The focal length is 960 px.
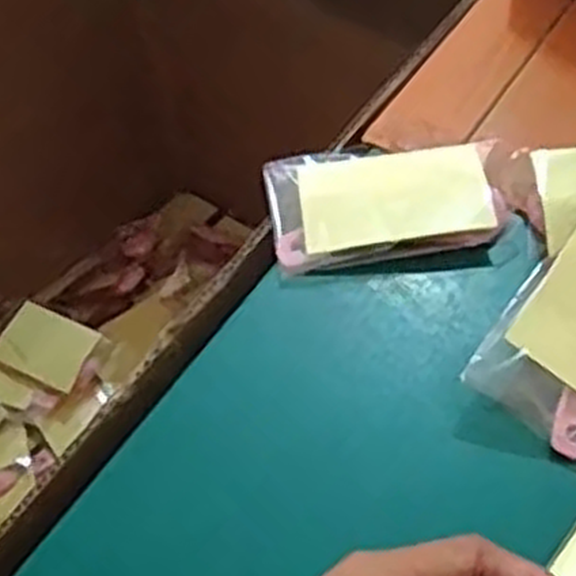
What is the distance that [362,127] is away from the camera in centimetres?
51.9

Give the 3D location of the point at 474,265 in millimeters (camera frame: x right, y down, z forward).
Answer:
(90, -11, 460)

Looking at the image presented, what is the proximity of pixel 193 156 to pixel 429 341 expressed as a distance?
0.662 metres

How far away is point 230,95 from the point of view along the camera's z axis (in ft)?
3.379

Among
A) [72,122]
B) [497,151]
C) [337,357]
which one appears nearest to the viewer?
[337,357]

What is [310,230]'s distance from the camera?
46.2 cm

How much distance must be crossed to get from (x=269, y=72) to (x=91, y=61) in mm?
202

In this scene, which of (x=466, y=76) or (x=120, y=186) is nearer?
(x=466, y=76)

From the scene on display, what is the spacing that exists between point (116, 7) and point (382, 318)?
0.560 m

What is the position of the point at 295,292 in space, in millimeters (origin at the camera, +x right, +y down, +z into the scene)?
(4, 2, 451)

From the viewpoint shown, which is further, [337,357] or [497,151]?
[497,151]

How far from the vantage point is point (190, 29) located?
954 millimetres

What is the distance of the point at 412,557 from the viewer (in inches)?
12.39

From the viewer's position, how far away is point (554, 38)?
543mm

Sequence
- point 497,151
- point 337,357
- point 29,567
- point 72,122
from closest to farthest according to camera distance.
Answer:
point 29,567, point 337,357, point 497,151, point 72,122

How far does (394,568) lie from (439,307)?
0.533ft

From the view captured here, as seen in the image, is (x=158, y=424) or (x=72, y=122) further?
(x=72, y=122)

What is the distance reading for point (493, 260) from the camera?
461mm

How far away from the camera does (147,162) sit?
103.0cm

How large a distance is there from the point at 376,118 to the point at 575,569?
26.5 centimetres

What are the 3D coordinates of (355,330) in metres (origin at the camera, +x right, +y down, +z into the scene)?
(0.031, 0.020, 0.440)

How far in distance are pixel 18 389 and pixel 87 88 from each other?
29.3cm

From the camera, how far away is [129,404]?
437 mm
